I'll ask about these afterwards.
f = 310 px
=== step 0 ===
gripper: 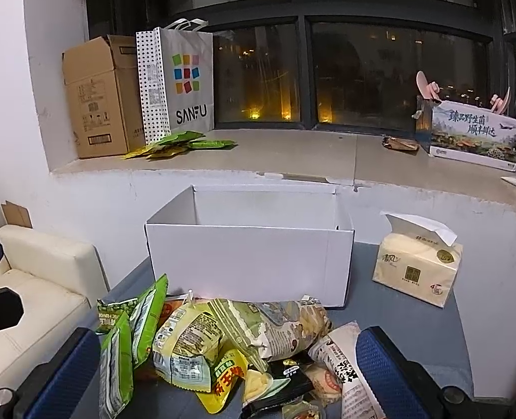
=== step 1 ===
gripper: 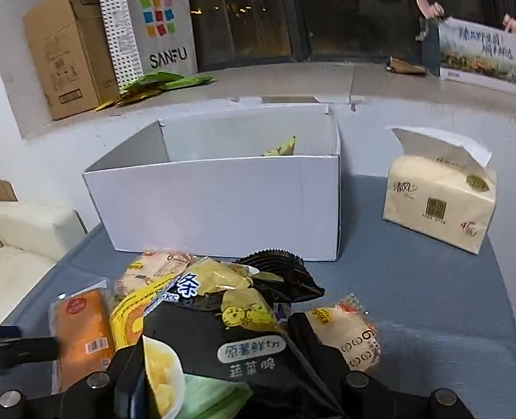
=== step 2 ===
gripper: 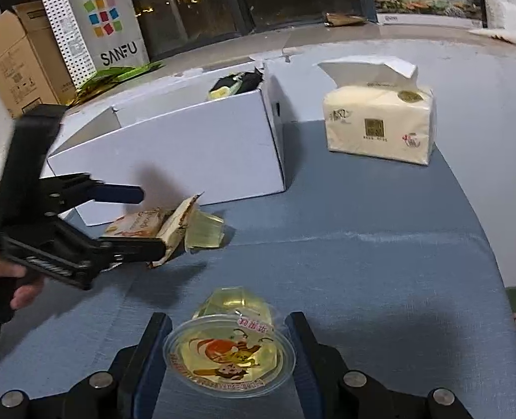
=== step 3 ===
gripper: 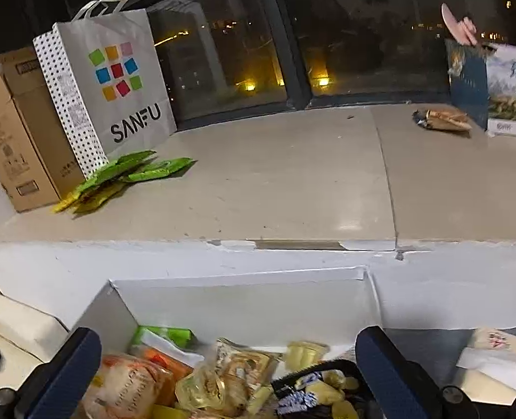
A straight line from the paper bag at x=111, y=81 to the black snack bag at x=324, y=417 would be 76.8 centimetres long.
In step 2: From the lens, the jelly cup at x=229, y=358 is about 10.3 centimetres away.
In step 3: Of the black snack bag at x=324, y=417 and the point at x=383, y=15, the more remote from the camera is the point at x=383, y=15.
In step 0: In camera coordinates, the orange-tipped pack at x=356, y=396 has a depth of 22.2 centimetres.
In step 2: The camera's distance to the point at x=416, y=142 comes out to 31.6 centimetres.
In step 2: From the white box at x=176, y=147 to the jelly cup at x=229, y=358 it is 25.8 centimetres.
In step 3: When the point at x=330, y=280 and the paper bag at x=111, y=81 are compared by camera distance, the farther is the paper bag at x=111, y=81.
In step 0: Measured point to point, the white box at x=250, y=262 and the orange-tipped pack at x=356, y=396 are 23.4 centimetres apart.
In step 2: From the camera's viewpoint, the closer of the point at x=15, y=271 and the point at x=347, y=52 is the point at x=15, y=271.
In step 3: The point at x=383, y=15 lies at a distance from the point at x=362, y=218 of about 58.4 centimetres.
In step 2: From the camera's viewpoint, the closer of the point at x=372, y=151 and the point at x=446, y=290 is the point at x=446, y=290.
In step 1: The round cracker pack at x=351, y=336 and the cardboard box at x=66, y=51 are 95.0 centimetres apart.
